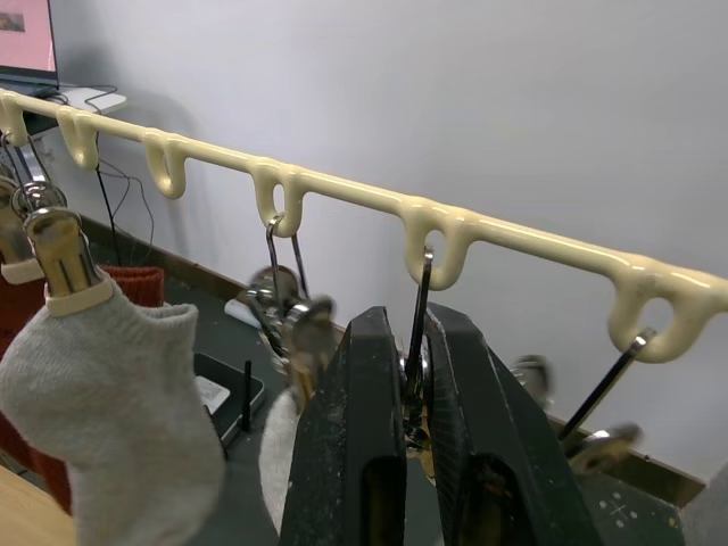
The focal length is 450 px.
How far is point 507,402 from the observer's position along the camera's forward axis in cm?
6.8

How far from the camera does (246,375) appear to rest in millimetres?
857

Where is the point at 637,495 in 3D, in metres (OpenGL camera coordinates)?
(0.538, -0.443, -0.867)

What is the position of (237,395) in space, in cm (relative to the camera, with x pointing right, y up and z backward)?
(-26.4, -25.6, -91.1)

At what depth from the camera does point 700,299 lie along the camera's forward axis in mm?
96

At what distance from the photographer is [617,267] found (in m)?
0.103

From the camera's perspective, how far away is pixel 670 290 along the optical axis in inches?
3.95

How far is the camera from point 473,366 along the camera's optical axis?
74mm

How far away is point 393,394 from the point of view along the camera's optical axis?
0.224 feet

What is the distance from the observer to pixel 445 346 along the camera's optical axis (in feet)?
0.260

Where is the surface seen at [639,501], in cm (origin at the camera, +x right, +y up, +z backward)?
(53.3, -44.6, -85.2)

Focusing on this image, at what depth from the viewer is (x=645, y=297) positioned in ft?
0.340

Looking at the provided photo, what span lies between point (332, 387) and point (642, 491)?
106.1 cm
